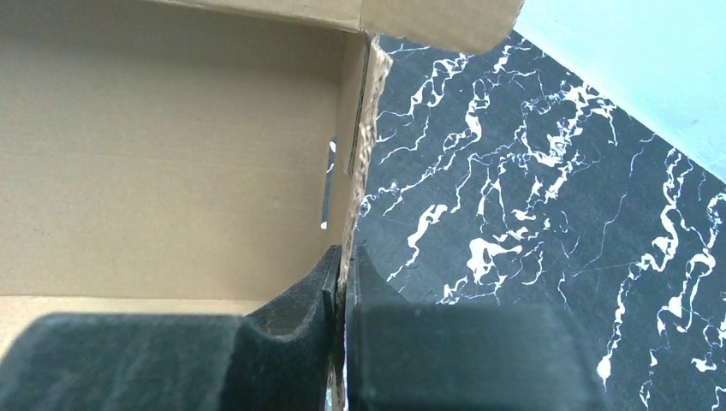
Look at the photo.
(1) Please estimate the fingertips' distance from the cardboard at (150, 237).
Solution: 0.111 meters
